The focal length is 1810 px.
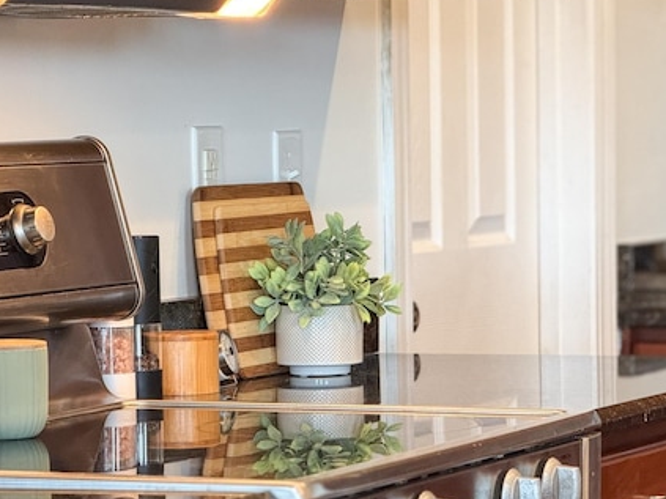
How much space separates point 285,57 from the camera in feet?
9.03

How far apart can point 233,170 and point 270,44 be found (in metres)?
0.21

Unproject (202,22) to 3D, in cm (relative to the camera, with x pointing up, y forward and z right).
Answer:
(32, 258, -19)

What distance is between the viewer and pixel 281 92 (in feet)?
9.00

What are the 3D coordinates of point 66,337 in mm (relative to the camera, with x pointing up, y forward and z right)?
(-108, 2231, -326)

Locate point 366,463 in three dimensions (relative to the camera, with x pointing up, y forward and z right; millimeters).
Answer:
(-206, 1741, 32)

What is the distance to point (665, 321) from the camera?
364 cm

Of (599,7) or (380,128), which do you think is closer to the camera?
(380,128)

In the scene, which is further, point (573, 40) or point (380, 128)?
point (573, 40)

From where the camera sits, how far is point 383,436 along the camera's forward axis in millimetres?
1926

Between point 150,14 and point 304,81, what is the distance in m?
0.54

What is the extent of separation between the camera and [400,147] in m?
2.99

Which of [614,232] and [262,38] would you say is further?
[614,232]

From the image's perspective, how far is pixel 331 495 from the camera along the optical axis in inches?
65.8

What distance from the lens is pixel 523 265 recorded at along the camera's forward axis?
3524 millimetres

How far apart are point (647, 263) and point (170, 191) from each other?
1.62 meters

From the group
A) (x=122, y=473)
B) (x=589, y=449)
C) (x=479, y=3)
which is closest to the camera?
(x=122, y=473)

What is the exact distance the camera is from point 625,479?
225cm

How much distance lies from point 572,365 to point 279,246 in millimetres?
452

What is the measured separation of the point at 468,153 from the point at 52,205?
1.29 meters

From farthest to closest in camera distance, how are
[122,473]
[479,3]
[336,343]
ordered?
[479,3] > [336,343] > [122,473]

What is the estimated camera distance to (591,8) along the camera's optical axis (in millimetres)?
3564

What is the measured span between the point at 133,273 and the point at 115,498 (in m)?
0.69
